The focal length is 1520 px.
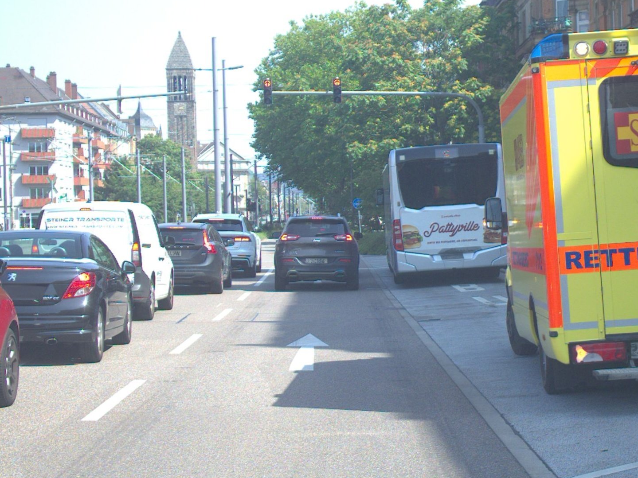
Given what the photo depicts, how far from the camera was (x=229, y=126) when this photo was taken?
71.0 metres

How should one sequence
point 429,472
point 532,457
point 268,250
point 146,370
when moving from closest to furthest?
point 429,472
point 532,457
point 146,370
point 268,250

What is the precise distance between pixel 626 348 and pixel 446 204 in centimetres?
2139

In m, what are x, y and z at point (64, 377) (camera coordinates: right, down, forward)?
(-2.44, 1.32, 14.60)

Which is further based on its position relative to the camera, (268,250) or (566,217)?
(268,250)

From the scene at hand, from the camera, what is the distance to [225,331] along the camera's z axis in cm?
2075

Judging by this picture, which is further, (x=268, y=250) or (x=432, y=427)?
(x=268, y=250)

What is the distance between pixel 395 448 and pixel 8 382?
341cm

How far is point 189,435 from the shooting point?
1033cm

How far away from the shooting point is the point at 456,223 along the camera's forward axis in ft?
106

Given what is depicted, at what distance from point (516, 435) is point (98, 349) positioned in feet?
20.9

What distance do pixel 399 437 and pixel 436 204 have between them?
72.8 feet

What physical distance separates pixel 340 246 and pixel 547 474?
77.1ft

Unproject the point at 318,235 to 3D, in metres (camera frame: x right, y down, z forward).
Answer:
(-0.01, -0.07, 32.10)

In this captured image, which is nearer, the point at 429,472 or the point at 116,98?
the point at 429,472

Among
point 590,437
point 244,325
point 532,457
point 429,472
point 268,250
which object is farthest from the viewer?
point 268,250

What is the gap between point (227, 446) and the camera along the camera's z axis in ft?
32.8

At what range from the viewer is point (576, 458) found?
9322 millimetres

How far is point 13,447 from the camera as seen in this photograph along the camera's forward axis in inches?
391

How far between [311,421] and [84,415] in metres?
1.76

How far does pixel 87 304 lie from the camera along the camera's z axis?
15559 millimetres

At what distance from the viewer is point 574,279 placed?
11.0 metres

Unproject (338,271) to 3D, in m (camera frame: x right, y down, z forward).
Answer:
(0.40, 0.68, 32.27)
